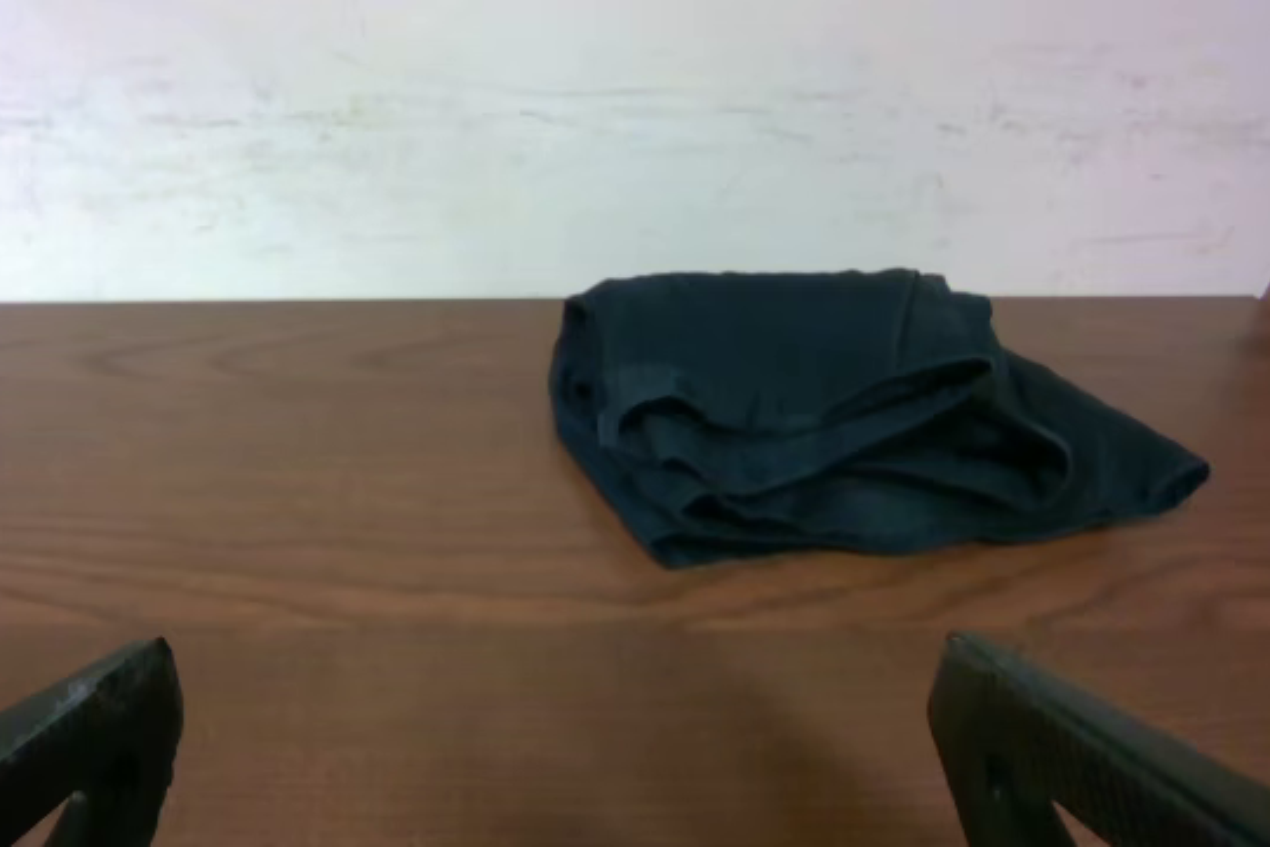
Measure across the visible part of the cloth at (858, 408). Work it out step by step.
True size ≈ 28.5 cm
Endpoints: (558, 427), (1086, 395)
Size in the image = √((1086 − 558)² + (427 − 395)²) = 529 px
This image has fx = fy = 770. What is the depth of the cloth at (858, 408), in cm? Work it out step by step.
Depth = focal length × true size ÷ size in the image = 770 × 28.5 ÷ 529 = 41.5 cm
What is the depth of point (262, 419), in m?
0.464
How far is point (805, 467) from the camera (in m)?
0.368
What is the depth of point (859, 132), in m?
0.545
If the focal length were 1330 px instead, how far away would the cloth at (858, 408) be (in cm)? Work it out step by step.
Depth = focal length × true size ÷ size in the image = 1330 × 28.5 ÷ 529 = 71.7 cm
